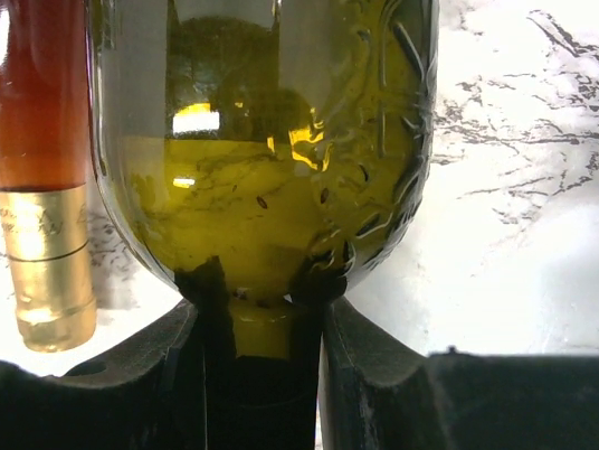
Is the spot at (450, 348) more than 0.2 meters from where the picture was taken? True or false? false
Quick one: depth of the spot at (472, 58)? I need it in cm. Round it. 15 centimeters or so.
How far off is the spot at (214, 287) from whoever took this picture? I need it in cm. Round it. Depth: 8 centimeters.
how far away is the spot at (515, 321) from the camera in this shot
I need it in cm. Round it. Maybe 16 centimeters.
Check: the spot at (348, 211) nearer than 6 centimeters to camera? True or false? false
